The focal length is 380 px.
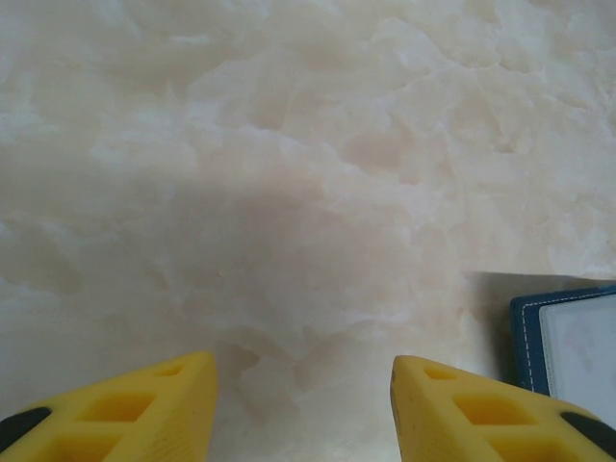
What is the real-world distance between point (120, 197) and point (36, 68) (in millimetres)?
47

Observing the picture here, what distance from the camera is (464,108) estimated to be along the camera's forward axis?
166 mm

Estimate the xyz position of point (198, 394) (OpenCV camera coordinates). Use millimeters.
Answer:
(-22, 34, 79)

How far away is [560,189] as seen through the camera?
17.7 cm

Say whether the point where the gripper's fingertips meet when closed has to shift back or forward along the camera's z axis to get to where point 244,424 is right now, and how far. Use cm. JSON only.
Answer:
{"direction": "forward", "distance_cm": 1.9}

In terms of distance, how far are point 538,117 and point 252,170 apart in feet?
0.48

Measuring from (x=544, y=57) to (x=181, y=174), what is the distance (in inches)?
7.52

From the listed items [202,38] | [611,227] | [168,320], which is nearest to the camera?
[168,320]

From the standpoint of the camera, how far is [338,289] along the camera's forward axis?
131 millimetres

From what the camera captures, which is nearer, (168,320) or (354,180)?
(168,320)

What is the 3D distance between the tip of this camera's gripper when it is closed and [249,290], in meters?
0.04

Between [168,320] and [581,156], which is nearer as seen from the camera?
[168,320]

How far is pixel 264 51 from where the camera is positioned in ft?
0.46

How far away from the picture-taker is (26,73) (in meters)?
0.11

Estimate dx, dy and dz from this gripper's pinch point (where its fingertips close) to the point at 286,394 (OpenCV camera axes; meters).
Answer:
(-0.006, 0.016, 0.025)

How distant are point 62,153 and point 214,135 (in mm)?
45

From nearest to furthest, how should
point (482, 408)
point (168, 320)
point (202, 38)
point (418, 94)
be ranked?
point (482, 408)
point (168, 320)
point (202, 38)
point (418, 94)

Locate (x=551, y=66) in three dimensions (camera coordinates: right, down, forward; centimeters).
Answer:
(12.8, -8.6, 19.2)

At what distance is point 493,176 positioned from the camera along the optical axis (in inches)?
6.47

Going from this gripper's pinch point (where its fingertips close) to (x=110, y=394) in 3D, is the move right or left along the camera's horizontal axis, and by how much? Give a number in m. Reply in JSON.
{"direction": "left", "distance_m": 0.036}

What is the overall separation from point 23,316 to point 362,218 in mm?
108

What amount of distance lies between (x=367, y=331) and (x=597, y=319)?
0.10 metres

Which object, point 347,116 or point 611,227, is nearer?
point 347,116

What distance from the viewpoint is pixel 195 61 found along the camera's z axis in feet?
0.43

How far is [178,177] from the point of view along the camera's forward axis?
0.395ft

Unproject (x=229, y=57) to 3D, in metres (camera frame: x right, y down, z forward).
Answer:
(-0.026, -0.063, 0.134)

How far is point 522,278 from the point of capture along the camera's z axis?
0.520 ft
